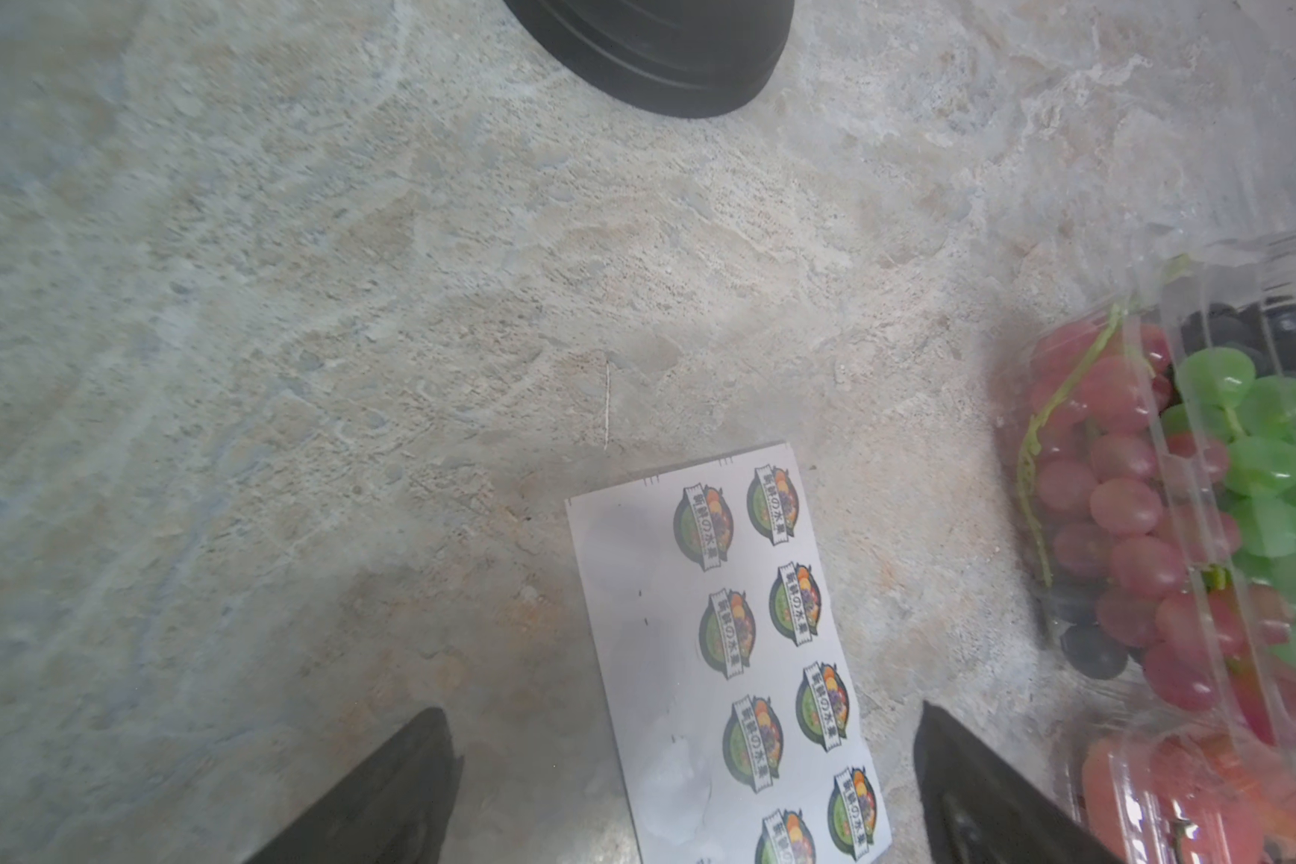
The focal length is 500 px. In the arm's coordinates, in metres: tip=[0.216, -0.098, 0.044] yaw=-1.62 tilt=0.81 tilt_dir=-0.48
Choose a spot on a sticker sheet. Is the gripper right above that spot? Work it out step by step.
Sticker sheet: at (727, 649)
Spot straight below the gripper: (628, 684)
Error right in the image ≈ 0.029 m
Error up in the image ≈ 0.006 m
Image right, in the arm's axes = (cos(yaw), sin(yaw)) = (cos(-1.62), sin(-1.62)) = (-0.049, -0.999)
Image up, in the arm's axes = (-sin(yaw), cos(yaw)) = (0.999, -0.049)
Move = error right * image right + error up * image up = 0.029 * (-0.049, -0.999) + 0.006 * (0.999, -0.049) = (0.005, -0.029) m
Goal = tip + move = (0.216, -0.098) + (0.005, -0.029) = (0.221, -0.127) m
Distance to move = sqrt(0.005^2 + (-0.029)^2) = 0.029 m
Lined up (within 0.02 m)? 0.029 >= 0.02, so no
